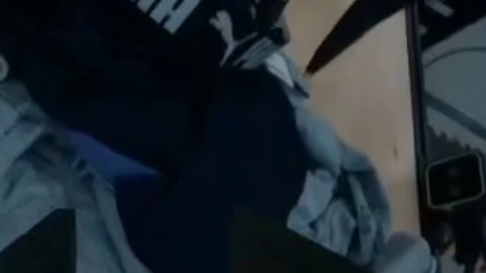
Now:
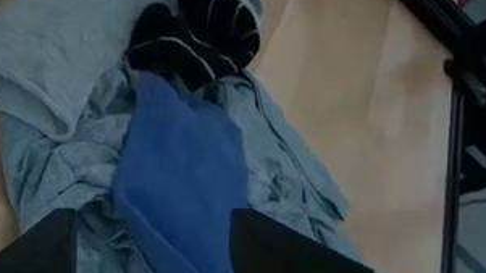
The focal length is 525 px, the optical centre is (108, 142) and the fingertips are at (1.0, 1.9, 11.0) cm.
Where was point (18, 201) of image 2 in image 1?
out of view
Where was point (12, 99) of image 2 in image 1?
out of view
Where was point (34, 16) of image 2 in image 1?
out of view
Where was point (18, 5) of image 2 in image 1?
out of view
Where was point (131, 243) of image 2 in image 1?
[92, 168]
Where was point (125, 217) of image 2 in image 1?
[79, 145]
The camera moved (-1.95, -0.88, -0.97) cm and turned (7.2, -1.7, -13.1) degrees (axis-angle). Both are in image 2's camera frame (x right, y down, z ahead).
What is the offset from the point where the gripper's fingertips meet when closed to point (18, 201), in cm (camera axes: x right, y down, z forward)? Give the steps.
Match in image 1: out of view, so can't triangulate
Depth: about 28.6 cm
Right of the camera = (x - centre x) * depth / focal length = (18 - 108) * 28.6 / 525 = -4.9 cm
Down from the camera = (y - centre y) * depth / focal length = (201 - 142) * 28.6 / 525 = 3.2 cm
From the fingertips = (right, down, depth) - fingertips = (-4.9, 3.2, 28.6) - (1.0, 1.9, 11.0) = (-5.9, 1.3, 17.6) cm
Would closing now pinch that exact spot? no
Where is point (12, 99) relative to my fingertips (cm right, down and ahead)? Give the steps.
Match in image 1: out of view, so can't triangulate
Depth: about 30.2 cm
Right of the camera = (x - centre x) * depth / focal length = (12 - 108) * 30.2 / 525 = -5.5 cm
Down from the camera = (y - centre y) * depth / focal length = (99 - 142) * 30.2 / 525 = -2.5 cm
From the fingertips = (right, down, depth) - fingertips = (-5.5, -2.5, 30.2) - (1.0, 1.9, 11.0) = (-6.5, -4.4, 19.2) cm
Would closing now pinch that exact spot? no
